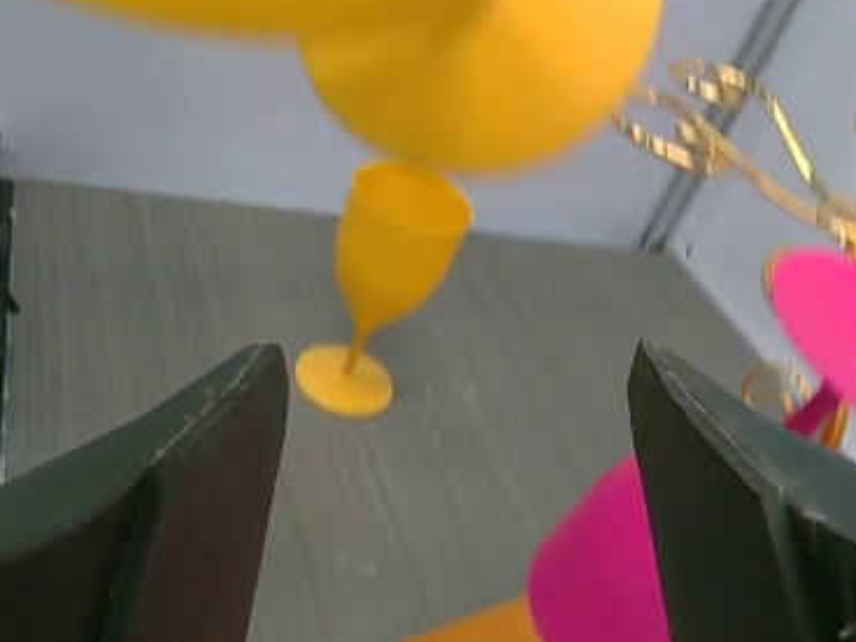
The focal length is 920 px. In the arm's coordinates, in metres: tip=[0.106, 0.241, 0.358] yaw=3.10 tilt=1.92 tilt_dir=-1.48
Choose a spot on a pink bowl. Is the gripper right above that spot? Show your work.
Pink bowl: at (591, 580)
Where the gripper would land: below the picture
Gap right in the picture: about 0.100 m
Gap up in the picture: about 0.102 m
Picture right, in the arm's axes = (cos(yaw), sin(yaw)) = (cos(3.10), sin(3.10)) = (-0.999, 0.042)
Picture up, in the arm's axes = (-sin(yaw), cos(yaw)) = (-0.042, -0.999)
Move = gap right * picture right + gap up * picture up = 0.100 * (-0.999, 0.042) + 0.102 * (-0.042, -0.999) = (-0.104, -0.098) m
Goal = tip + move = (0.106, 0.241) + (-0.104, -0.098) = (0.002, 0.143) m
Length of the move = sqrt((-0.104)^2 + (-0.098)^2) = 0.143 m
Lined up (within 0.02 m)? 0.143 >= 0.02, so no
